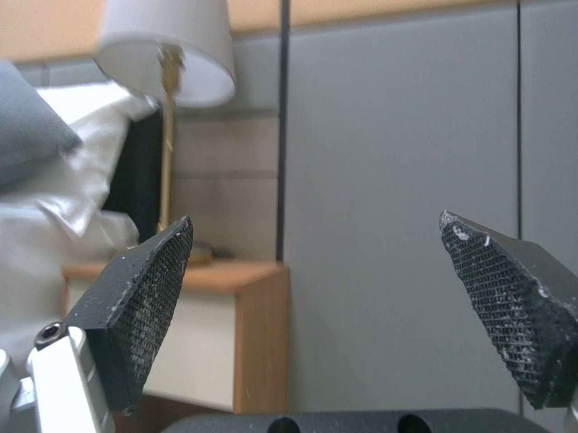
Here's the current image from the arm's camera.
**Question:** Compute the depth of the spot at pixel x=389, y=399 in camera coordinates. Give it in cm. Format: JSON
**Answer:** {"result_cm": 63.0}

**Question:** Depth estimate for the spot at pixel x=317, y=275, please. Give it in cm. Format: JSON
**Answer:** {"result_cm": 64.1}

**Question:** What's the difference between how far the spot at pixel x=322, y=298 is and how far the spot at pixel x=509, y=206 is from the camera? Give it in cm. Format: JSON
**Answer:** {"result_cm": 12.8}

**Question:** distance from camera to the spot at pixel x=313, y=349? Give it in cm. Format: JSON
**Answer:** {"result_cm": 66.5}

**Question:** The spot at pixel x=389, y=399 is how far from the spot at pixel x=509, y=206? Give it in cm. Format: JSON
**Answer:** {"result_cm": 37.5}

